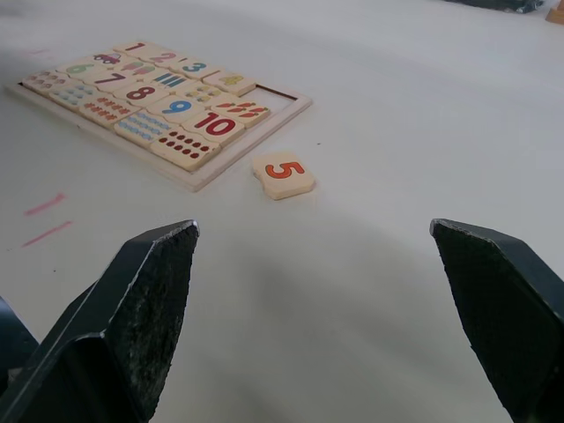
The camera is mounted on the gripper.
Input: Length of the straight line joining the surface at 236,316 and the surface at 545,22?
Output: 55.3 cm.
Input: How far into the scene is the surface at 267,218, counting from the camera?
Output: 17.6 cm.
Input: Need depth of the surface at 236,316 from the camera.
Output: 13.6 cm.
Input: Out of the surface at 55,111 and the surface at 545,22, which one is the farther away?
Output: The surface at 545,22.
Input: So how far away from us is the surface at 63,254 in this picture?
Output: 15.6 cm.
